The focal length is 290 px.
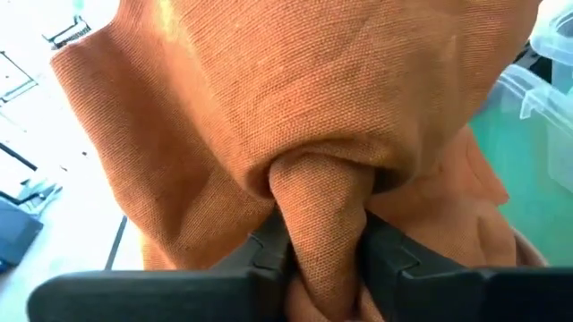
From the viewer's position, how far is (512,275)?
0.04m

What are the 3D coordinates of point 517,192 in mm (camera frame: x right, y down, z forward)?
(214, 26, 269)

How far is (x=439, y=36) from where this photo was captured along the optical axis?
7.7 centimetres

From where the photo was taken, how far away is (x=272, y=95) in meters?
0.07

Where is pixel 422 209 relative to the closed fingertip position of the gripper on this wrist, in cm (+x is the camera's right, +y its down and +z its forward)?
(4.0, -0.2, 0.0)

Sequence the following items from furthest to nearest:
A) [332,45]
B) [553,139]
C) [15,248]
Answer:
[15,248], [553,139], [332,45]

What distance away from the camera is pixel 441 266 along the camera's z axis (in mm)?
59

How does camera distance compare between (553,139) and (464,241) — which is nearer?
(464,241)

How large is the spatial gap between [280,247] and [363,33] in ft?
0.18

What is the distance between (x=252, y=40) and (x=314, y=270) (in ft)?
0.19

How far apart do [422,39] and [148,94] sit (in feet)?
0.26

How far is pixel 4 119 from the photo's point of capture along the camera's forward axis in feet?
9.15

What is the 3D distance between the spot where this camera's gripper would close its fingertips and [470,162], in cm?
7.3

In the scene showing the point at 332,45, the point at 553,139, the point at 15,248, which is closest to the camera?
the point at 332,45

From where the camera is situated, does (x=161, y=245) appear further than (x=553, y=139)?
No

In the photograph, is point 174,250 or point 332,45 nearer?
point 332,45

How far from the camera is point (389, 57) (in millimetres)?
70

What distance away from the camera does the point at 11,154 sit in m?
2.84

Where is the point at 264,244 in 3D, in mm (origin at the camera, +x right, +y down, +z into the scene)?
(-6, 19, 70)

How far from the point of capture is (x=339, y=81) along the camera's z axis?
6.8 cm

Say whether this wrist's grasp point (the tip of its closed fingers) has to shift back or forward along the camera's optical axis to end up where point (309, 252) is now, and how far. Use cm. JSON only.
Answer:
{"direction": "back", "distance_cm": 3.8}

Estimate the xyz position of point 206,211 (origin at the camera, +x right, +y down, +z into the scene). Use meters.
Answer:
(-0.028, 0.016, 0.098)

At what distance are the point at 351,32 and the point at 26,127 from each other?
3.91 metres

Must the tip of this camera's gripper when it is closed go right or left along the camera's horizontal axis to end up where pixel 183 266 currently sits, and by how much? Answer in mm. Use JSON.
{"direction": "left", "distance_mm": 46}

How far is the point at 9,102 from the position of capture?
9.188ft

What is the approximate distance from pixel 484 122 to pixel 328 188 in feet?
1.20

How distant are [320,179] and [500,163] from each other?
31.3 centimetres
